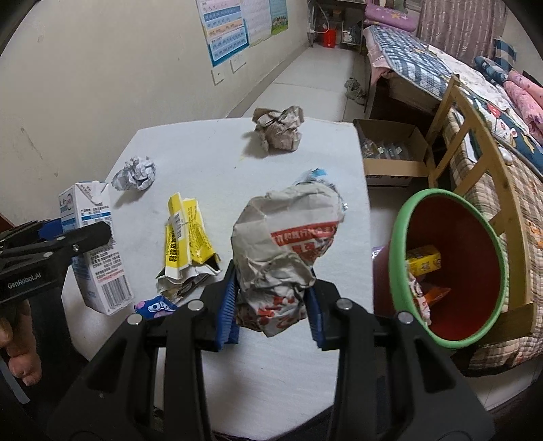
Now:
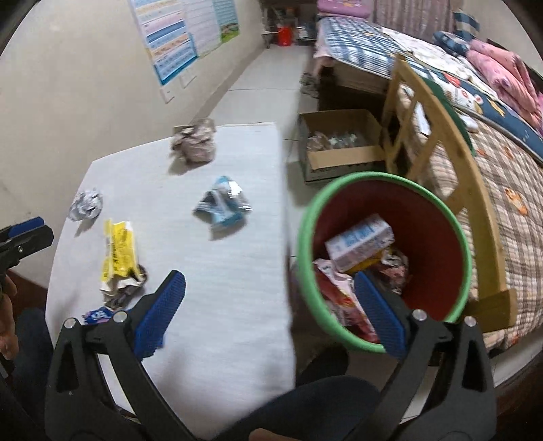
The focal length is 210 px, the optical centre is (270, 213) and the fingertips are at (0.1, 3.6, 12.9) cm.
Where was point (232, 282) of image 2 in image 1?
[326, 276]
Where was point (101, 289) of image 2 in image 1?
[166, 275]
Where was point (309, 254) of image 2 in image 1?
[404, 256]
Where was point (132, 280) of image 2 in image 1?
[208, 268]
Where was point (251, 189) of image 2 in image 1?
[341, 187]
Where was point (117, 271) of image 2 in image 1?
[193, 257]
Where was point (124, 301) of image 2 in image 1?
[188, 290]
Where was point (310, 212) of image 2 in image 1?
[404, 218]
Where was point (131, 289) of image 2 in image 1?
[201, 277]
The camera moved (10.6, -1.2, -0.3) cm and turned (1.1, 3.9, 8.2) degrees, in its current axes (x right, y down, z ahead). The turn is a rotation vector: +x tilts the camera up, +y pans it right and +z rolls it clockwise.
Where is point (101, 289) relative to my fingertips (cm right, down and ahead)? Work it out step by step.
In image 1: (166, 275)
Lens distortion: too large to triangulate
Estimated depth ≈ 19.2 cm
Right of the camera ≈ -21.8 cm
Down from the camera ≈ 9.8 cm
Offset = (right, down, depth) − fingertips = (-21.8, 9.8, 19.2) − (0.1, 3.6, 12.9) = (-21.9, 6.2, 6.3) cm
Between the fingers? no
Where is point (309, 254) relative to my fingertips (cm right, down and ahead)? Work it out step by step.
In image 1: (404, 256)
Lens distortion: too large to triangulate
Estimated depth ≈ 21.5 cm
Right of the camera = (x − centre x) × depth / focal length = (309 − 270) × 21.5 / 210 = 4.0 cm
Down from the camera = (y − centre y) × depth / focal length = (254 − 213) × 21.5 / 210 = 4.2 cm
Offset = (right, down, depth) − fingertips = (4.0, 4.2, 21.5) − (0.1, 3.6, 12.9) = (3.9, 0.6, 8.6) cm
Between the fingers? no
